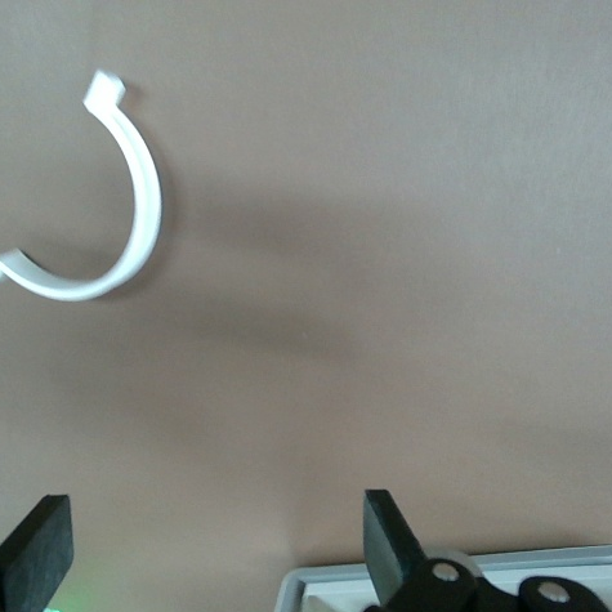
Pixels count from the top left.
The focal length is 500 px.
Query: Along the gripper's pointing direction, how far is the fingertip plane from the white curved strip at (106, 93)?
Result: Roughly 20.2 cm ahead of the tips.
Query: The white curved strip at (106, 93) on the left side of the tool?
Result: yes
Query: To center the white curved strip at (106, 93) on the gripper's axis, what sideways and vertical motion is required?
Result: The gripper should go 9.2 cm left and 20.1 cm up.
